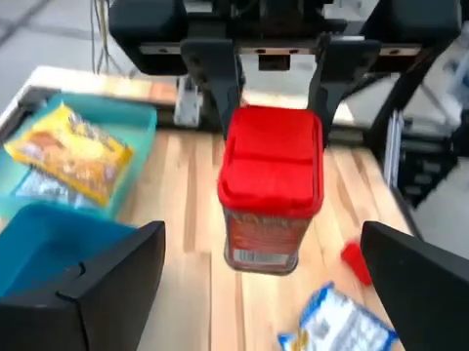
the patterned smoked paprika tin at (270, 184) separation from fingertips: 3.4 cm.
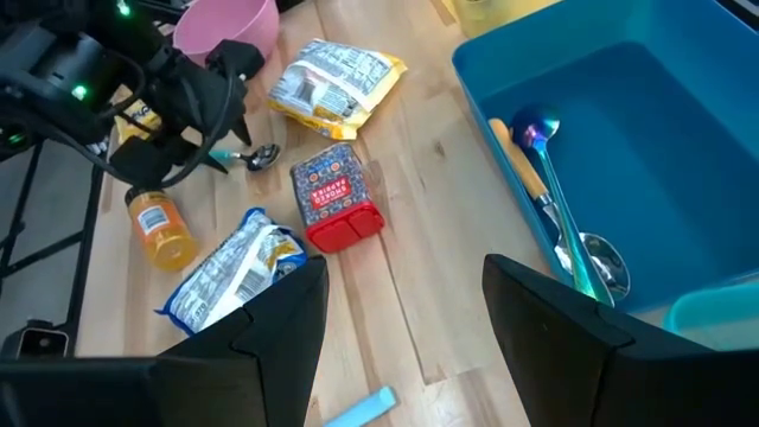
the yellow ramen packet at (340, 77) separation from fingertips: 35.1 cm.
